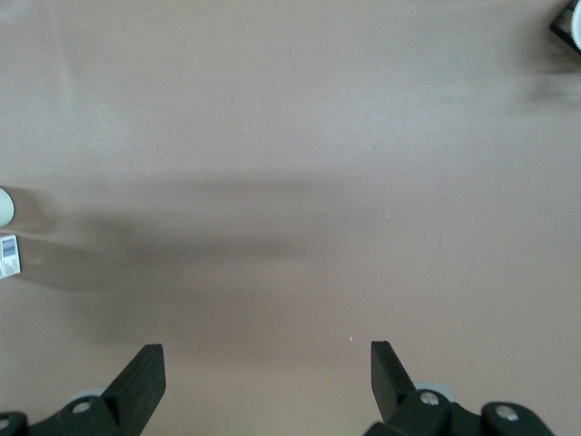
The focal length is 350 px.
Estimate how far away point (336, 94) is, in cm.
52.8
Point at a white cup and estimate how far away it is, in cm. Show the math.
Pixel: (6, 206)
Opposite edges: (7, 193), (7, 223)
Size in pixels = 223 − 193 = 30 px
Actual size ≈ 5.3 cm
Depth = focal length × actual size ÷ size in pixels = 350 × 5.3 ÷ 30 = 61.8 cm
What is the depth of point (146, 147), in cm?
57.8
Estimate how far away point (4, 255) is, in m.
0.601
